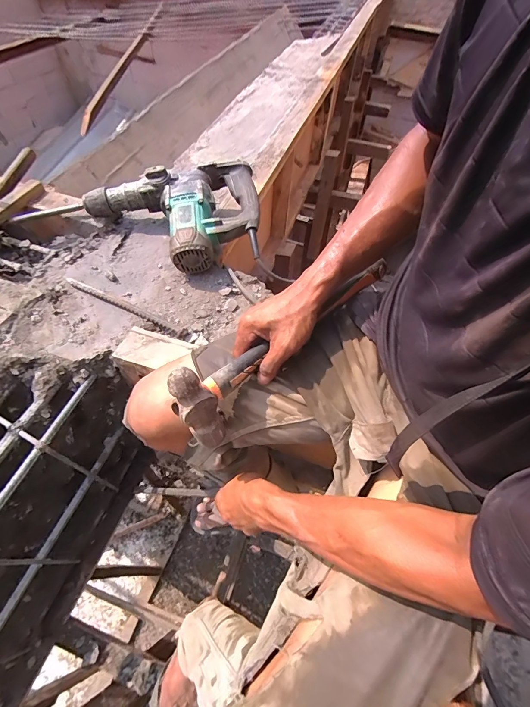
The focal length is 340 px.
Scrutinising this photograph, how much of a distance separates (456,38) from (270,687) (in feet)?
1.948

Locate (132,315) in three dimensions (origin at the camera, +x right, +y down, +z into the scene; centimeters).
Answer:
(-23.9, -6.9, 60.9)

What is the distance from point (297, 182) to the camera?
144.6cm

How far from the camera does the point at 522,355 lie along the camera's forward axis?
8.40 inches

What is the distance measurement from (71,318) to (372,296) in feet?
1.684

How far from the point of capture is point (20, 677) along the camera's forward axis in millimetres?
600

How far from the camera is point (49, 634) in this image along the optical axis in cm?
64.1

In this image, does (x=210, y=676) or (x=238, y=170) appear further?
(x=238, y=170)

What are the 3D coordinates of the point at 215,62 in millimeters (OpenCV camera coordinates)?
(-211, -1243, 1433)

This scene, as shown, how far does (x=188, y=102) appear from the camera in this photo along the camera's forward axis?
1298 millimetres

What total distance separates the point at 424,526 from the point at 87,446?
636 millimetres

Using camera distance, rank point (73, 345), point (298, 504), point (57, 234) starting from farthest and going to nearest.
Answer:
point (57, 234) → point (73, 345) → point (298, 504)

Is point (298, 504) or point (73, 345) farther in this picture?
point (73, 345)

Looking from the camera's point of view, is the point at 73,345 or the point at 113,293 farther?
the point at 113,293

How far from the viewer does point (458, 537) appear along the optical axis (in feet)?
0.901

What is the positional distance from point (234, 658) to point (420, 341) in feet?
1.462

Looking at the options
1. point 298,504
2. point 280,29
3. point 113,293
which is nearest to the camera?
point 298,504

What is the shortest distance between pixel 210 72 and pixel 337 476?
5.575ft

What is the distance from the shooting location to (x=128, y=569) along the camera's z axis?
7.344 feet

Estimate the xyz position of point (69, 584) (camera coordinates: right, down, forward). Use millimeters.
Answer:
(-400, 472, 686)

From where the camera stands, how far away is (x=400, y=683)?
0.282 metres

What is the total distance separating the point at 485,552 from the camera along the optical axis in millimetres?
226

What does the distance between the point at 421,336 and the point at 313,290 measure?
13.7 centimetres
